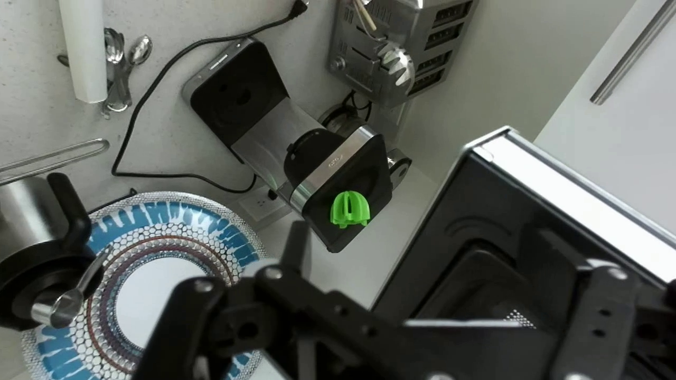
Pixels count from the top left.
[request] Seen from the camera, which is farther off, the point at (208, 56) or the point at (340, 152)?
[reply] The point at (208, 56).
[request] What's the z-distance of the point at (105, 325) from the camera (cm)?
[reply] Around 66.9 cm.
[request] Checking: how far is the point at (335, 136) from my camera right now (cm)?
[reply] Around 61.3 cm.
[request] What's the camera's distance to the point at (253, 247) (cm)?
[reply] Around 83.6 cm.
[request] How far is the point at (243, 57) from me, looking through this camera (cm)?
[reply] Around 69.1 cm.
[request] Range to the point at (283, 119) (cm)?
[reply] Around 81.4 cm.
